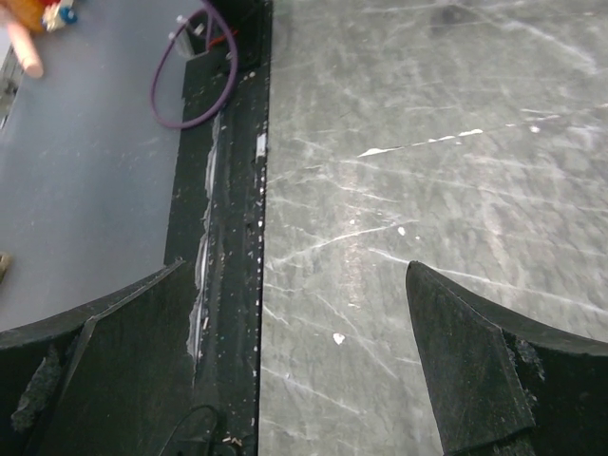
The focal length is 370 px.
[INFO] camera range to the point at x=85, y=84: 23.1in
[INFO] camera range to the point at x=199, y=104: 18.5in
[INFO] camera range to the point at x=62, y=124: 22.4in
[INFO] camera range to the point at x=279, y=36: 18.6in
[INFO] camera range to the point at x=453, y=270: 11.8in
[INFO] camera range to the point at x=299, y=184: 15.0in
